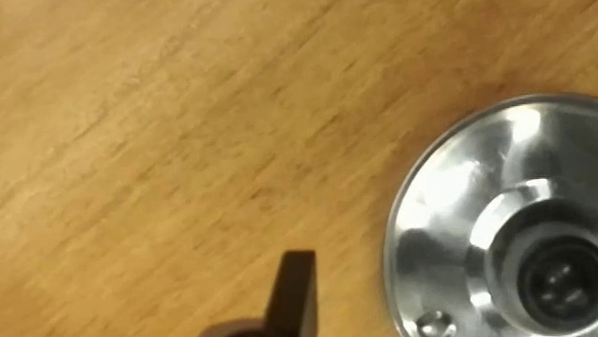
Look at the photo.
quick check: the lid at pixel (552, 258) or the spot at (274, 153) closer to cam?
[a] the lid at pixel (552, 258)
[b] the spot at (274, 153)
a

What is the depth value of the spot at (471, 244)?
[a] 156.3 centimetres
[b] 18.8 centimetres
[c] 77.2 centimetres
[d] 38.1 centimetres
b

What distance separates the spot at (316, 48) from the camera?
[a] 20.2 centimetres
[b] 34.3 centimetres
a

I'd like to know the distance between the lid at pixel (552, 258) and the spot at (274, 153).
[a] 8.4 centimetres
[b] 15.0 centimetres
a

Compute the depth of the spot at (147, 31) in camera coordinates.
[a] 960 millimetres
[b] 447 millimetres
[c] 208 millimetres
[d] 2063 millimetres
c

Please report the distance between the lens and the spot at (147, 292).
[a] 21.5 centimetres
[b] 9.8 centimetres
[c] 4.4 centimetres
a

